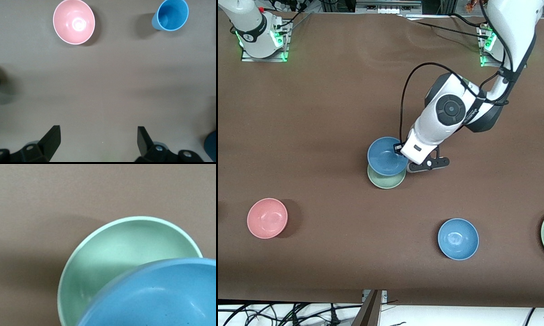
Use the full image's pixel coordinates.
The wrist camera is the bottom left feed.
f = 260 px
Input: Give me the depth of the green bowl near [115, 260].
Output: 25.0cm from the camera.
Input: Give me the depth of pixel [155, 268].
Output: 13.4cm from the camera.
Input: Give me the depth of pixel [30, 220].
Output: 24.1cm from the camera.
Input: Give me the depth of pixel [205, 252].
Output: 29.4cm from the camera.
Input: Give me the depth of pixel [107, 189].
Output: 25.7cm from the camera.
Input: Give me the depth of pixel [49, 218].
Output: 24.6cm from the camera.
